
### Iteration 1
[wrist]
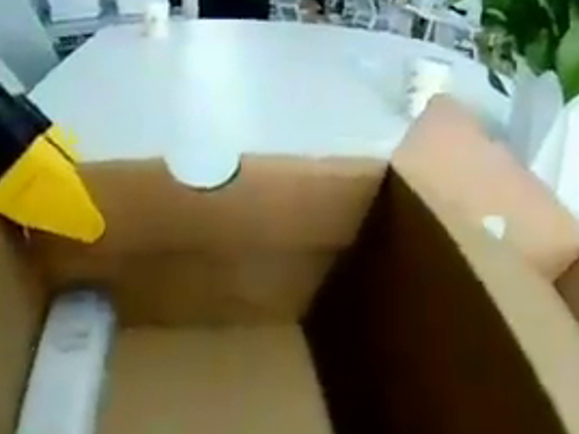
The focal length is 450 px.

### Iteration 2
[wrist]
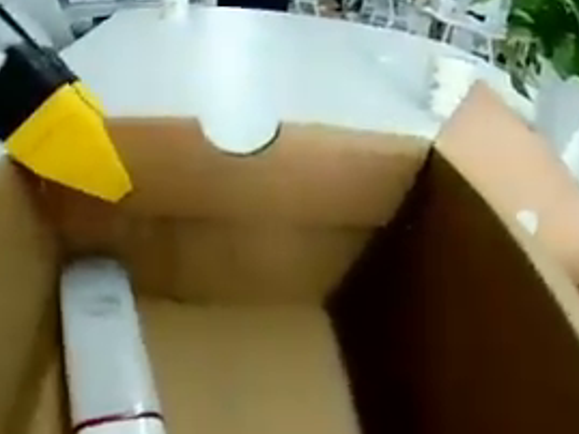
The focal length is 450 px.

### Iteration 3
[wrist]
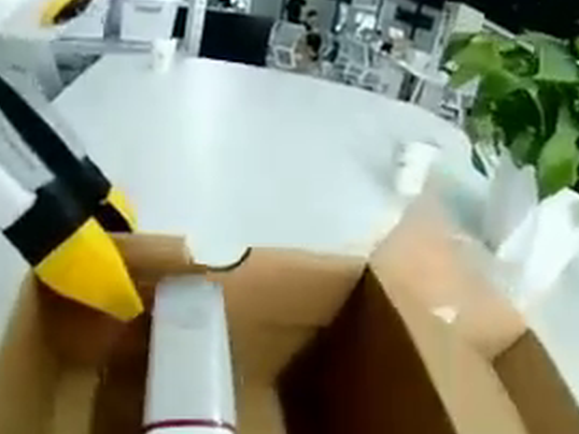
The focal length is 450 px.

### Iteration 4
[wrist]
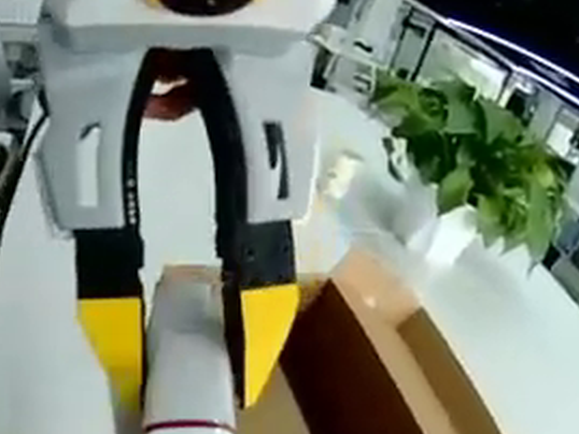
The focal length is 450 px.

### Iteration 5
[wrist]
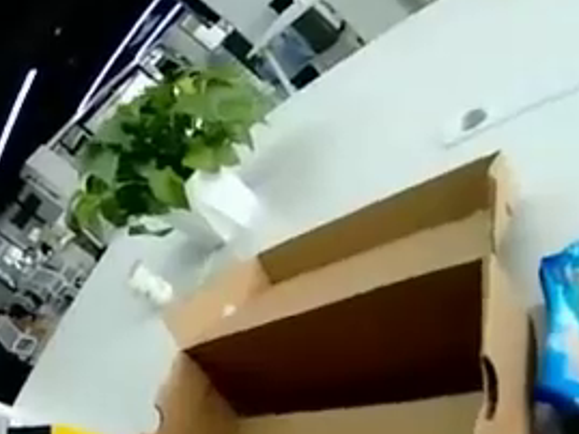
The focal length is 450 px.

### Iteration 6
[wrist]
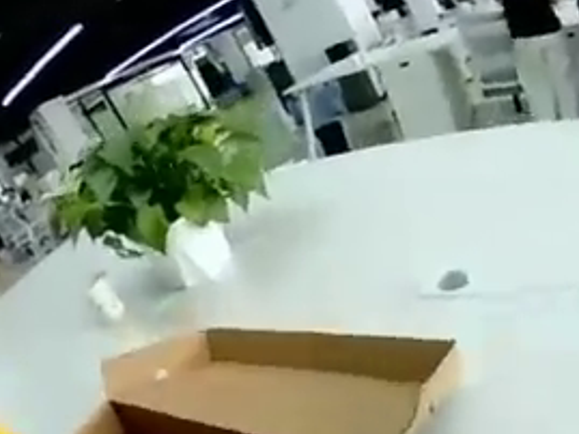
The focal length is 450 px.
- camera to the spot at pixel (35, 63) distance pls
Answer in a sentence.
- Looking through the camera, the spot at pixel (35, 63) is about 504.9 cm away.
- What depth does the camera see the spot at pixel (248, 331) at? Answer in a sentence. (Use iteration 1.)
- In camera coordinates, the spot at pixel (248, 331) has a depth of 21.1 cm.
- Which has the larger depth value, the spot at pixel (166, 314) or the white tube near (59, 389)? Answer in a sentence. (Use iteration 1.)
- Of the spot at pixel (166, 314) and the white tube near (59, 389), the more remote from the camera is the spot at pixel (166, 314).
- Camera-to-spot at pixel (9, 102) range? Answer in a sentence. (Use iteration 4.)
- The z-distance from the camera to the spot at pixel (9, 102) is 124.6 cm.
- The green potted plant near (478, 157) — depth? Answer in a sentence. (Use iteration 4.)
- In camera coordinates, the green potted plant near (478, 157) has a depth of 64.4 cm.
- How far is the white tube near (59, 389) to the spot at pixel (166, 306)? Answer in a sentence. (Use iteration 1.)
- The segment joining the white tube near (59, 389) and the spot at pixel (166, 306) has a length of 6.8 cm.
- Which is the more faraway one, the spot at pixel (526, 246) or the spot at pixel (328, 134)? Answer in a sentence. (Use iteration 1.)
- Looking at the spot at pixel (526, 246) and the spot at pixel (328, 134), the one further back is the spot at pixel (328, 134).
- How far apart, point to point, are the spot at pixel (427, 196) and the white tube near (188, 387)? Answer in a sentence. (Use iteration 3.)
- The distance separating the spot at pixel (427, 196) and the white tube near (188, 387) is roughly 59.5 cm.
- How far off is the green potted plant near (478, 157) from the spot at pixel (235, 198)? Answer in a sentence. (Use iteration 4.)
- The spot at pixel (235, 198) and the green potted plant near (478, 157) are 58.8 cm apart.
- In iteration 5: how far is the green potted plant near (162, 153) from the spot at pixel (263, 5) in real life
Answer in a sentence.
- The estimated distance from the green potted plant near (162, 153) to the spot at pixel (263, 5) is 521.5 cm.
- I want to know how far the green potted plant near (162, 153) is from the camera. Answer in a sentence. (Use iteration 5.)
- The green potted plant near (162, 153) is at a depth of 68.4 cm.
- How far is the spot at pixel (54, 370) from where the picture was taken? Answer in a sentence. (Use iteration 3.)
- The spot at pixel (54, 370) lies at roughly 19.5 cm from the camera.
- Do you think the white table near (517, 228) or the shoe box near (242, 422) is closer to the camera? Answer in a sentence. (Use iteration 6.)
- In the depth comparison of the white table near (517, 228) and the shoe box near (242, 422), the closer one is the shoe box.
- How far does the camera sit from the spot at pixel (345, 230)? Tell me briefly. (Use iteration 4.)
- The depth of the spot at pixel (345, 230) is 72.2 cm.
